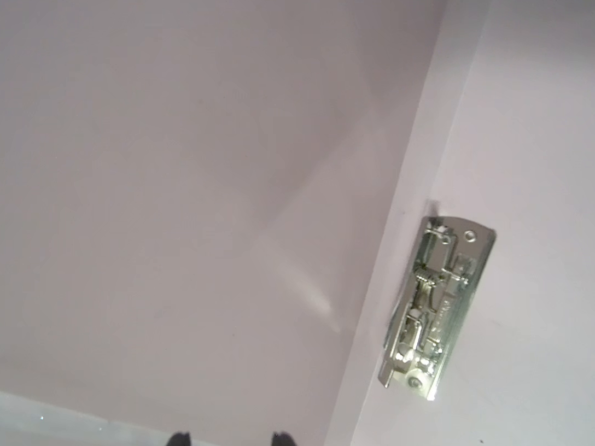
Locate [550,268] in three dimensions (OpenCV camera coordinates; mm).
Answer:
(111, 20, 188)

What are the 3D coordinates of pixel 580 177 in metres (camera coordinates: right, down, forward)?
(0.116, -0.017, 0.181)

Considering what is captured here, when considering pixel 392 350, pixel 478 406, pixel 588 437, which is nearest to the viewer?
pixel 588 437

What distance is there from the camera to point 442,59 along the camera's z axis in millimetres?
213

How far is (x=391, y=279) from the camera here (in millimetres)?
237

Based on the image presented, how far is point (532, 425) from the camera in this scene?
194 mm

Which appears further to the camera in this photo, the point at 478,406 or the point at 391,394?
the point at 391,394

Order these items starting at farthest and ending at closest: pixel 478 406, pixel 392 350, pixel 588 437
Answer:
pixel 392 350 > pixel 478 406 > pixel 588 437

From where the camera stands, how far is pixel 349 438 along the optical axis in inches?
10.25

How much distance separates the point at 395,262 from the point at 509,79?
0.101m

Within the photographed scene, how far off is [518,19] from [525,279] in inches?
4.38

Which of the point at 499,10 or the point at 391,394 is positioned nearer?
the point at 499,10

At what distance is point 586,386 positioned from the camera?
18.1 centimetres

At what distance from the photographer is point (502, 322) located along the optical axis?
0.658ft

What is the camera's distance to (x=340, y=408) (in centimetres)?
26.3

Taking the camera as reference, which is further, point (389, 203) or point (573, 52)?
point (389, 203)

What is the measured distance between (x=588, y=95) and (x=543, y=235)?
56 mm

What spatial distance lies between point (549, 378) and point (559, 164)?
0.091 metres

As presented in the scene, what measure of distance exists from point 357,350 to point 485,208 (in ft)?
0.372

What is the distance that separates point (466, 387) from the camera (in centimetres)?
21.2

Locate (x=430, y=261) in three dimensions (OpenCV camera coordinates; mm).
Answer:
(70, 21, 217)

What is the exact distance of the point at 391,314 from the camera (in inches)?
9.36

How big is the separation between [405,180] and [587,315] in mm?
98
